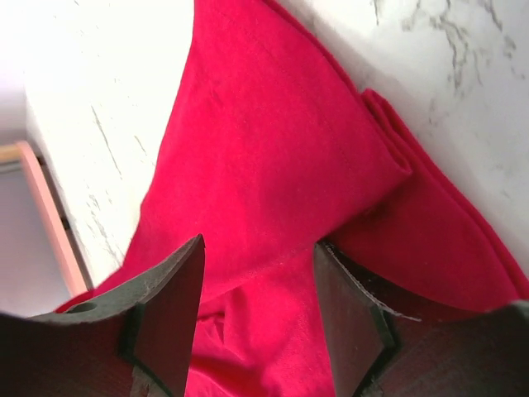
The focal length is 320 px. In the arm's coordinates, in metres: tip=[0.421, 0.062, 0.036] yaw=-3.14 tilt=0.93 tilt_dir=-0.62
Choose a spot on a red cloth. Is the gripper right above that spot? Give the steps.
Red cloth: pixel (279, 159)
Going straight down, the gripper lands at: (273, 237)
Gap right in the picture ≈ 0.000 m
Gap up in the picture ≈ 0.037 m
Picture right, in the arm's axes = (cos(yaw), sin(yaw)) = (cos(-3.14), sin(-3.14)) = (-1.000, -0.002)
Picture up, in the arm's axes = (-sin(yaw), cos(yaw)) = (0.002, -1.000)
Move = gap right × picture right + gap up × picture up = 0.000 × (-1.000, -0.002) + 0.037 × (0.002, -1.000) = (0.000, -0.037) m
Goal = tip + move = (0.421, 0.062) + (0.000, -0.037) = (0.421, 0.025) m
Distance to move = √(0.000² + (-0.037)²) = 0.037 m
Lined up (within 0.02 m)? 0.037 ≥ 0.02, so no
